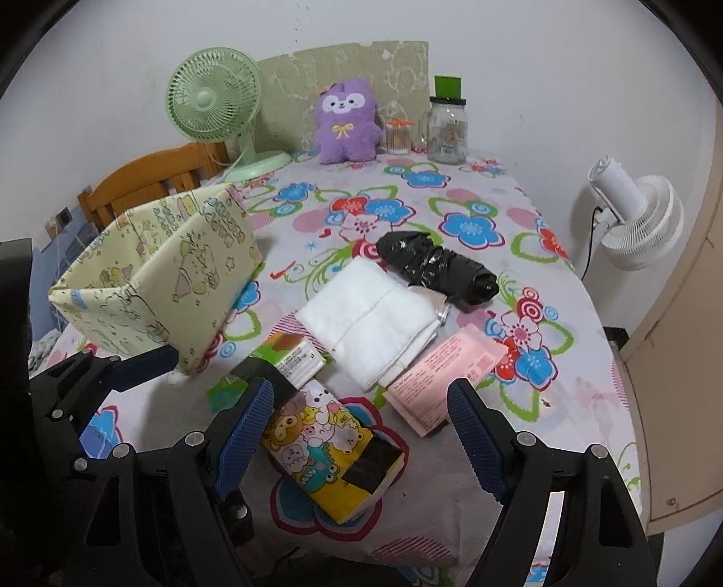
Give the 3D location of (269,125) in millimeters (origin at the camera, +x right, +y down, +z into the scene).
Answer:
(-238, -486, 593)

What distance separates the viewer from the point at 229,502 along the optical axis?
72 mm

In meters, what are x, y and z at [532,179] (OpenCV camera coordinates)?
(0.458, -0.341, 0.571)

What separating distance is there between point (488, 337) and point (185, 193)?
32.1 centimetres

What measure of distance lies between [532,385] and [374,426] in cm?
11.6

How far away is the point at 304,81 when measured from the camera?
498 mm

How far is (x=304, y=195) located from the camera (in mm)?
415

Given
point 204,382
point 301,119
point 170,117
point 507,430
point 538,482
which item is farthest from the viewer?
point 301,119

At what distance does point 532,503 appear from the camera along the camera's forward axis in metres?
0.045

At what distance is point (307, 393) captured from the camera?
0.156 m

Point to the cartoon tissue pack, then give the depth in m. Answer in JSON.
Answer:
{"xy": [330, 456], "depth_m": 0.128}

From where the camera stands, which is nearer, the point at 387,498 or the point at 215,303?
the point at 387,498

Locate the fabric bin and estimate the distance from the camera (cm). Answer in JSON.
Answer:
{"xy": [172, 289], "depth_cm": 16.3}

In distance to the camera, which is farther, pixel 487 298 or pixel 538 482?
pixel 487 298

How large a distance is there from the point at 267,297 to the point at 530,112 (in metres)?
0.705

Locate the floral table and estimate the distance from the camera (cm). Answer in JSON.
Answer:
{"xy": [565, 407], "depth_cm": 14.9}

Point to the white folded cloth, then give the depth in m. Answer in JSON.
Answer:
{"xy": [375, 312], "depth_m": 0.184}

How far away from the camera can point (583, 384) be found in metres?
0.157

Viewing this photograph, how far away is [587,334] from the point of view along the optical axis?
18.7 centimetres

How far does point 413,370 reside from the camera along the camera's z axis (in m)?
0.180

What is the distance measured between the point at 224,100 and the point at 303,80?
24.0cm
